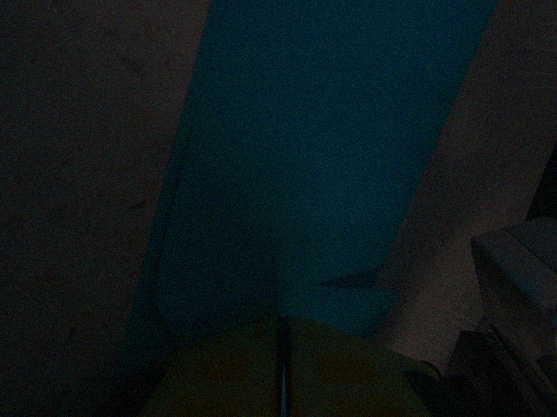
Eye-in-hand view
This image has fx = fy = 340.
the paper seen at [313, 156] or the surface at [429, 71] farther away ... the surface at [429, 71]
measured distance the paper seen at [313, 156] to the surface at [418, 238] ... 10.2 cm
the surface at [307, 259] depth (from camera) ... 9.6 cm
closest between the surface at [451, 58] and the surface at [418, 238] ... the surface at [451, 58]
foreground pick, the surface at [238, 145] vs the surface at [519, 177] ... the surface at [238, 145]
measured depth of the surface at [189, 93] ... 5.4 cm
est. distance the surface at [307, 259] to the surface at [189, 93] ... 5.8 cm
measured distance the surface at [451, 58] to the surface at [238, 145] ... 9.8 cm
